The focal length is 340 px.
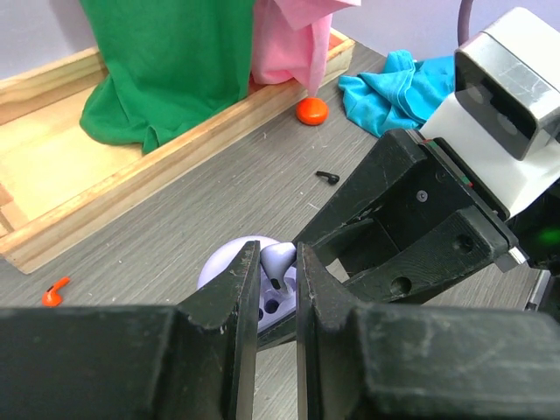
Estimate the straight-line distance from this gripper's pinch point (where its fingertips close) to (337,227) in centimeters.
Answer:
4.0

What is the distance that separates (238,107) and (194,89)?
0.228 feet

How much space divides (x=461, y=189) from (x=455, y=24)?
0.57 metres

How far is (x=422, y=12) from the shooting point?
601mm

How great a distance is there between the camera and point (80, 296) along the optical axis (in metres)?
0.34

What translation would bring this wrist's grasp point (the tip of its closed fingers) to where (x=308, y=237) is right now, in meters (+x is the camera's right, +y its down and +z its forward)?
(0.017, -0.004, 0.028)

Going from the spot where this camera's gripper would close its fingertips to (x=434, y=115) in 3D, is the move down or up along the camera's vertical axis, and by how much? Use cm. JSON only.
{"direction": "up", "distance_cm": 6.3}

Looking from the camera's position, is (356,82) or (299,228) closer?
(299,228)

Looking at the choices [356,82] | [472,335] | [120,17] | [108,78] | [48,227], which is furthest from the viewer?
[356,82]

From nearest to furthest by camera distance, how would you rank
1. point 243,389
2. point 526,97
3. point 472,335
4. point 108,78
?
point 472,335
point 243,389
point 526,97
point 108,78

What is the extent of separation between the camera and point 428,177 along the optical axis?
159mm

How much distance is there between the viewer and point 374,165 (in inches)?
6.43

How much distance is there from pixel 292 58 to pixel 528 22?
1.081ft

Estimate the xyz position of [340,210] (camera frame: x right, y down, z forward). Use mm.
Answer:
(31, -1, 173)

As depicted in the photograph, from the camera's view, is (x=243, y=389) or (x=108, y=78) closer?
(x=243, y=389)

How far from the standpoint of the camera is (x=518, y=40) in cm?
11.3

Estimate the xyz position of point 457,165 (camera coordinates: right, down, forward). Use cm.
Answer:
(8.2, -2.1, 15.9)

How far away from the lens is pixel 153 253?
0.38 m

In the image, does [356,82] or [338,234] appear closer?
[338,234]

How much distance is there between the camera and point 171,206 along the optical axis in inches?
16.31

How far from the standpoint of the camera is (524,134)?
4.71 inches

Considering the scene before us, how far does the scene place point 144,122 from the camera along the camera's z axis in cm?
46.5

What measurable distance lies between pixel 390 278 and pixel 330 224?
3.9 cm

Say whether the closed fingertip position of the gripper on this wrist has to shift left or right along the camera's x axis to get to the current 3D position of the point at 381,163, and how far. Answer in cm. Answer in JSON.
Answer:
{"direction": "right", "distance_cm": 5.0}

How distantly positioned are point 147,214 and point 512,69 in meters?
0.38

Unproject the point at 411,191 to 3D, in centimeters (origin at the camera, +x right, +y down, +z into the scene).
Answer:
(6.5, -1.0, 16.8)

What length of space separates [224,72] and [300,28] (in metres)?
0.11
